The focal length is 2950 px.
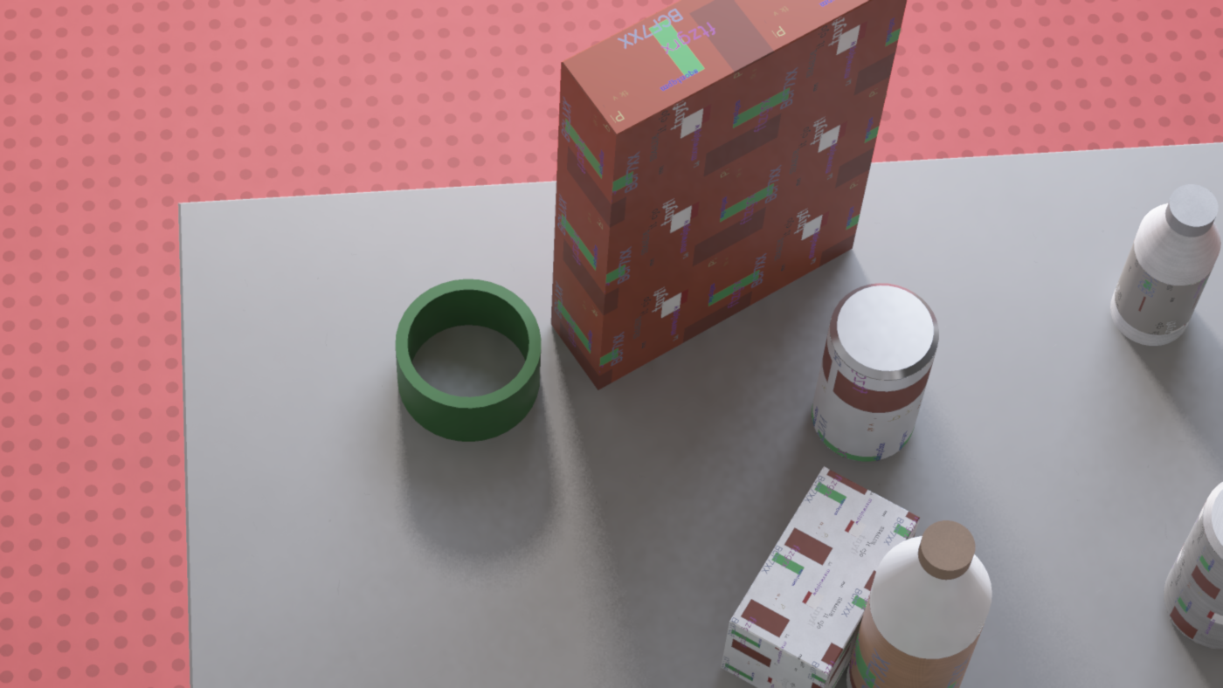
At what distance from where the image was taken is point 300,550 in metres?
1.821

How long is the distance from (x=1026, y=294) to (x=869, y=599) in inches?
12.67

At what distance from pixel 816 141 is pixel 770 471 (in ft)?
0.733

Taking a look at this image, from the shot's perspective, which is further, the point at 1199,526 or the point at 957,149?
the point at 957,149

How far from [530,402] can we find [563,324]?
5.5 cm

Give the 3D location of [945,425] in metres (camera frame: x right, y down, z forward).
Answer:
(0.213, 0.052, 1.877)

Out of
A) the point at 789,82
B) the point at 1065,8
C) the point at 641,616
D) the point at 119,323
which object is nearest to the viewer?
the point at 789,82

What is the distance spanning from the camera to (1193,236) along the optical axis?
1.805 meters

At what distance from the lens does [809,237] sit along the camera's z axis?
187.8 cm

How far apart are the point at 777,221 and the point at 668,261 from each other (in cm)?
8.7

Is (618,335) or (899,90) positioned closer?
(618,335)

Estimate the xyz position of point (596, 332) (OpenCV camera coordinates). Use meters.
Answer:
(-0.009, -0.007, 1.820)

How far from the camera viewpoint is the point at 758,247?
6.047ft

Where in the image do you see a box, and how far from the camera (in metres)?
[709,166], 1.706 metres

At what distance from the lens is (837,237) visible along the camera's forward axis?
1.903m

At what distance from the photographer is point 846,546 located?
1.754 meters

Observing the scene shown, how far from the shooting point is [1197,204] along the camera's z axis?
180.2 centimetres

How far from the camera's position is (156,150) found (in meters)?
2.693
